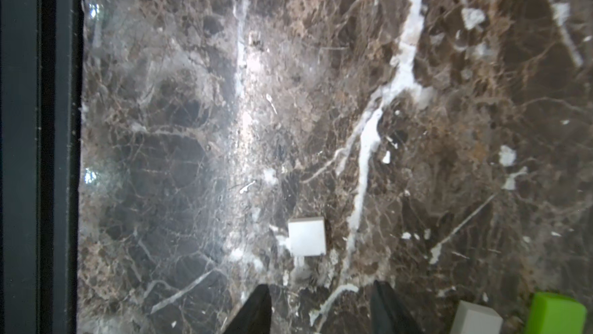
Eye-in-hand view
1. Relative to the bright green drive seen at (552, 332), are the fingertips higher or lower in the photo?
In the photo, the fingertips appear higher than the bright green drive seen at (552, 332).
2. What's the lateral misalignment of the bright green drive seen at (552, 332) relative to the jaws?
Looks like 11.0 centimetres right.
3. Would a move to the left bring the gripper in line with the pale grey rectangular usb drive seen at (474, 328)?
no
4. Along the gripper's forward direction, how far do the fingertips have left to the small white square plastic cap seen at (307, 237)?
2.2 centimetres ahead.
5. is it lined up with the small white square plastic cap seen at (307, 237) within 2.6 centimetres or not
yes
